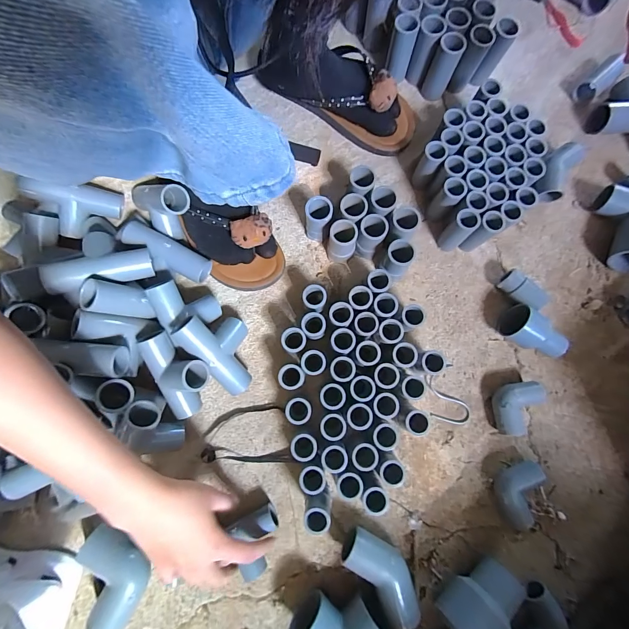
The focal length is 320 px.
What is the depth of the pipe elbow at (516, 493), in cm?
36.9
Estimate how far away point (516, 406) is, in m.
0.371
